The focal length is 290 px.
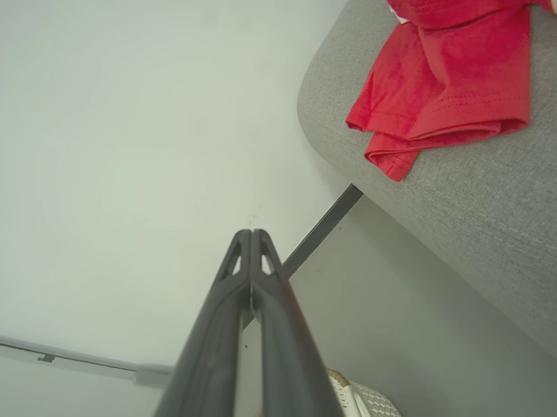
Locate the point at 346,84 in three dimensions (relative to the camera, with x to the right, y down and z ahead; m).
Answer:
(0.077, -0.141, 0.336)

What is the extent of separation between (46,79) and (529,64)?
61.5 cm

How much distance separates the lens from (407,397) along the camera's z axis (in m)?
0.446

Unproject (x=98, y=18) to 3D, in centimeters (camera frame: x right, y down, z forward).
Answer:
(-27.7, -29.6, 43.6)

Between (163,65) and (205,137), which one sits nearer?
(163,65)

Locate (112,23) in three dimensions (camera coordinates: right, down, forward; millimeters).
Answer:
(-260, -292, 445)

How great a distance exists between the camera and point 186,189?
611 millimetres

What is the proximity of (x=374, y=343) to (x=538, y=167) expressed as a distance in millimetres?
474

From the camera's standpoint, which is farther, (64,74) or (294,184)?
(294,184)

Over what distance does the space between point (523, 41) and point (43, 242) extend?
80.3cm

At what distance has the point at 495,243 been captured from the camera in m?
0.175

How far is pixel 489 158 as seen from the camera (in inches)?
6.98

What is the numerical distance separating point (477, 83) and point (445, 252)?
127mm

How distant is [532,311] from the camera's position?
0.569ft

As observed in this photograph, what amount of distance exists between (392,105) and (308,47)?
362 millimetres

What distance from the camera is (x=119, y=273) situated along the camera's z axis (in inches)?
26.71

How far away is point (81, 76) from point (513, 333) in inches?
30.28

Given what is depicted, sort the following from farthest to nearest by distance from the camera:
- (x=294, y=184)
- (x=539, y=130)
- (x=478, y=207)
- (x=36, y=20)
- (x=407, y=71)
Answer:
(x=294, y=184)
(x=36, y=20)
(x=407, y=71)
(x=478, y=207)
(x=539, y=130)

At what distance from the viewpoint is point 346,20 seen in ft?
1.304

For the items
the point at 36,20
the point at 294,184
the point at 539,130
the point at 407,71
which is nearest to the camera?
the point at 539,130

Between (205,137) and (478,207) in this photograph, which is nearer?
(478,207)

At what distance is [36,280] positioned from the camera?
633 mm

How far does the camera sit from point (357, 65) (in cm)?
32.4
